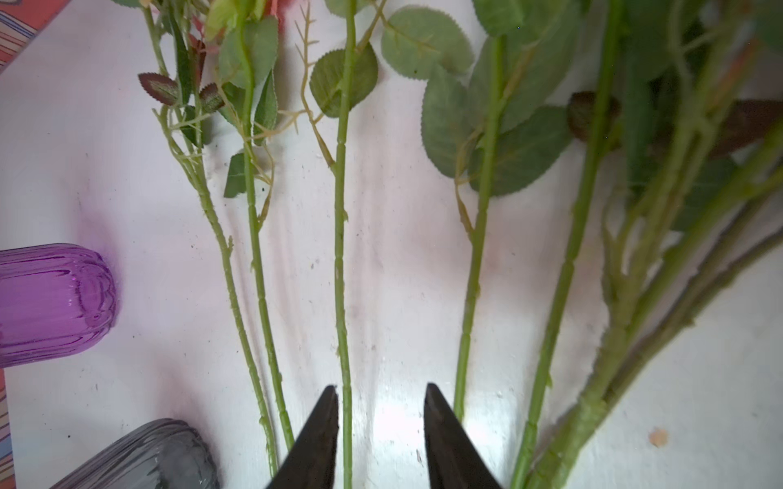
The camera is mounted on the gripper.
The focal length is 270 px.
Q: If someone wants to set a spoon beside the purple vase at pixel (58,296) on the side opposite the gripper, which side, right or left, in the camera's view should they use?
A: Left.
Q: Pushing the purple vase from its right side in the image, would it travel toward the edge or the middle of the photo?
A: The edge.
